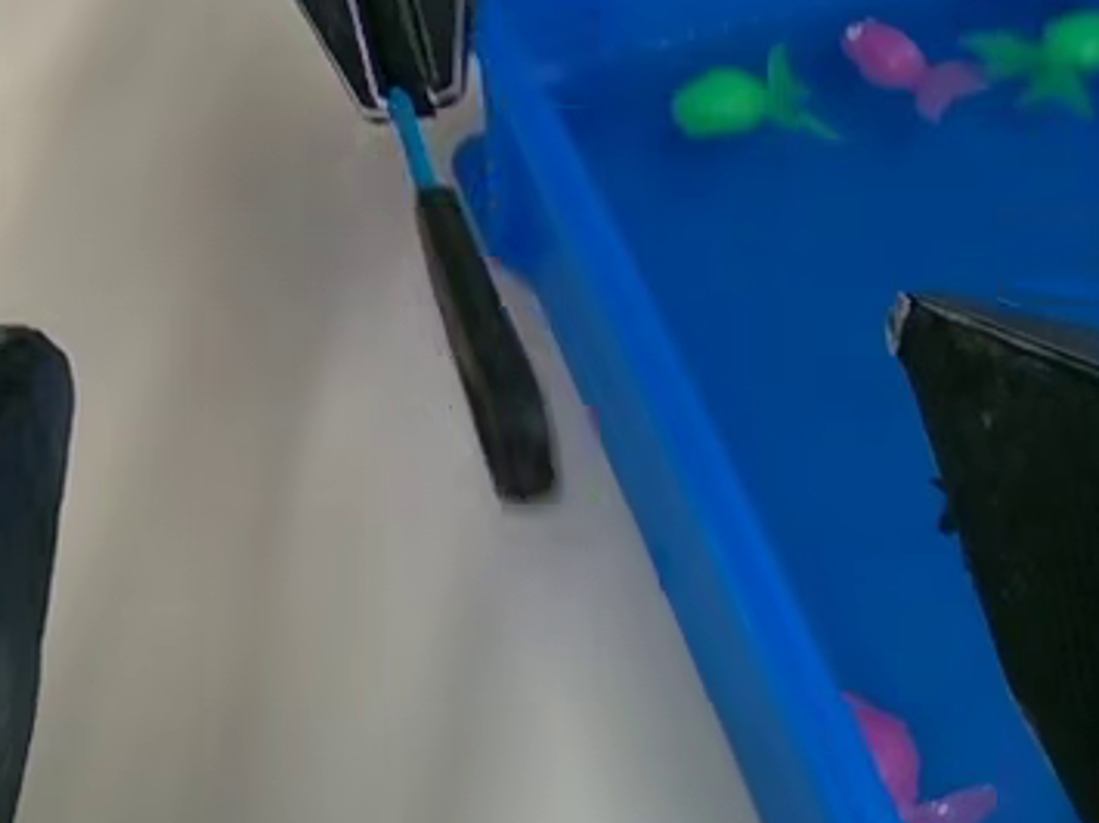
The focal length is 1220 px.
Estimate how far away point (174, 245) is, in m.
0.33
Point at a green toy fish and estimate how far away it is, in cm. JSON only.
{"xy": [729, 100], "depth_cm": 30.8}
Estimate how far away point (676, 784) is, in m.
0.23
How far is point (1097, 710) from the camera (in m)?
0.07
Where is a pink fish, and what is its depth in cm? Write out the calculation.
Pixel: (880, 47)
Edges: (843, 43), (962, 96)
Apparent size = √((962 − 843)² + (96 − 43)²) = 130 px
Real size ≈ 3.3 cm
Distance from the camera = focal length × real size ÷ apparent size = 1220 × 3.3 ÷ 130 = 31.0 cm
